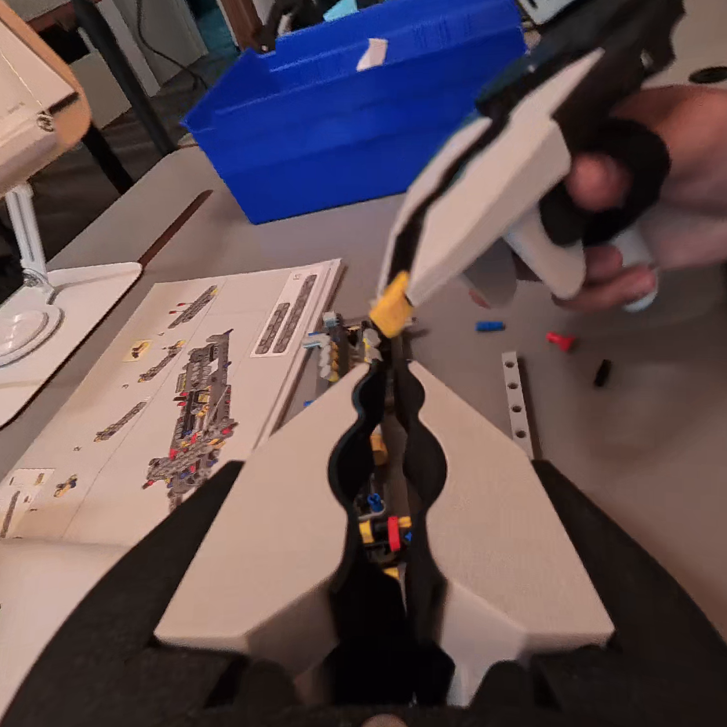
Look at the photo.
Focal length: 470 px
am i right that the grey beam near (516,400) is further from camera than the open instruction booklet near (197,388)
Write 1 for yes and 0 for no. Answer: 0
Which is further off, the spot at (168,25) or the blue bin near (354,105)? Answer: the spot at (168,25)
what is distance of the spot at (201,337) to the camera Answer: 38.0 centimetres
What is the depth value of the spot at (227,276)? Answer: 43.7 centimetres
distance from camera to the spot at (79,203)? Answer: 307.8 centimetres
Camera-to-spot at (630,588) range? Answer: 6.4 centimetres
How far does the spot at (204,33) lie from the point of view of this shot? Answer: 542.3 centimetres
So is the spot at (266,10) further from the camera than 880 centimetres, would you say? Write 1 for yes and 0 for no. Answer: 0
